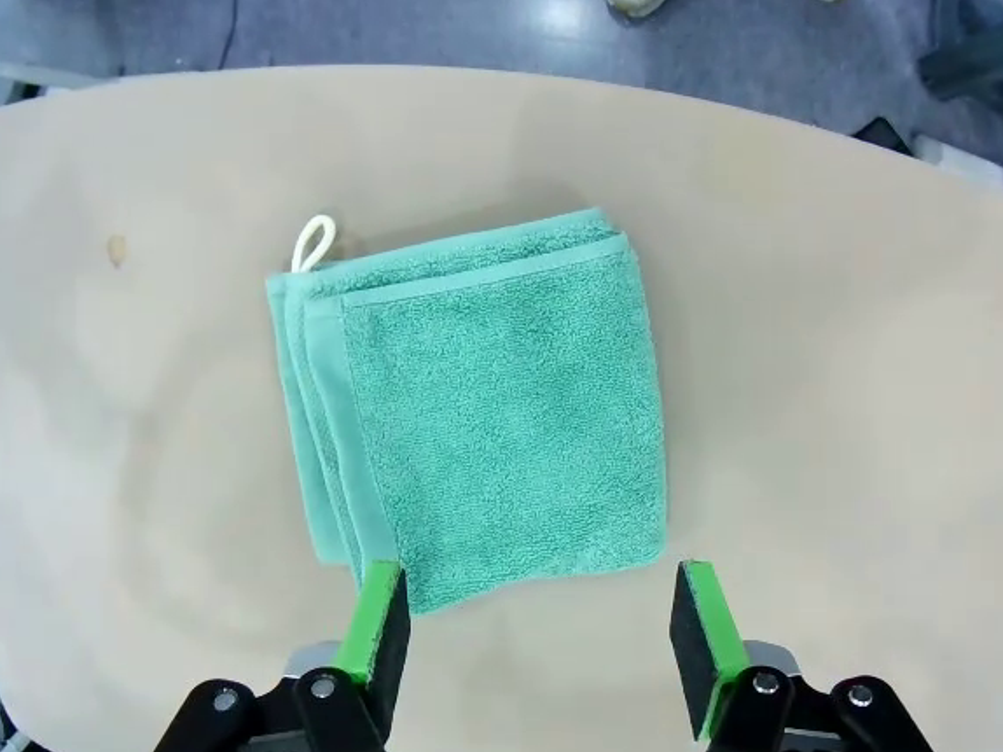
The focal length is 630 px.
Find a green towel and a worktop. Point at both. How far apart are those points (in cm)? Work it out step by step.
Green towel: pixel (486, 404), depth ≈ 29.7 cm
Worktop: pixel (869, 343), depth ≈ 29.3 cm
Gap in the image plane ≈ 19.9 cm
Depth gap = 29.7 - 29.3 = 0.4 cm
Total distance = √(gap in the image plane² + depth gap²) = √(19.9² + 0.4²) = 19.9 cm
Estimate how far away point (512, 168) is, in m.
0.285
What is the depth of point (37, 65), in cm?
88.5
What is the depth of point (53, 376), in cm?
34.0
